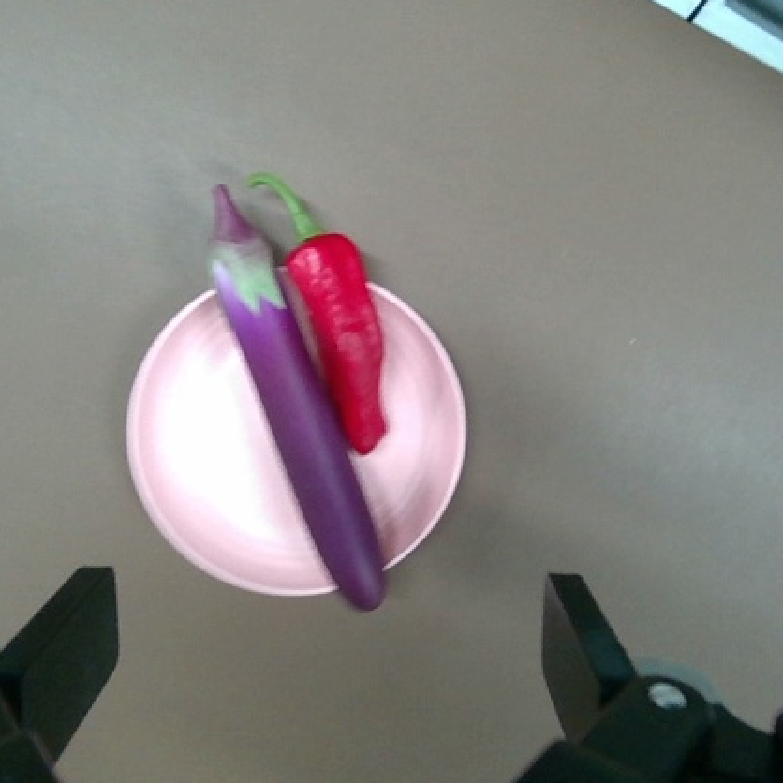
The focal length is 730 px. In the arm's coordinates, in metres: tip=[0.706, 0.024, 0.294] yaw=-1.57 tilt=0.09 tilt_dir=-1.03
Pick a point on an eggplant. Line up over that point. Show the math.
Eggplant: at (298, 407)
Going straight down, the gripper lands at: (327, 434)
Gap right in the image ≈ -0.016 m
Gap up in the image ≈ 0.016 m
Image right, in the arm's axes = (cos(yaw), sin(yaw)) = (cos(-1.57), sin(-1.57)) = (0.001, -1.000)
Image up, in the arm's axes = (-sin(yaw), cos(yaw)) = (1.000, 0.001)
Move = gap right × image right + gap up × image up = -0.016 × (0.001, -1.000) + 0.016 × (1.000, 0.001) = (0.016, 0.016) m
New position = tip + move = (0.706, 0.024) + (0.016, 0.016) = (0.722, 0.040) m
Length of the move = √(0.016² + 0.016²) = 0.023 m
Lined up before the move (within 0.02 m)? 0.023 ≥ 0.02, so no
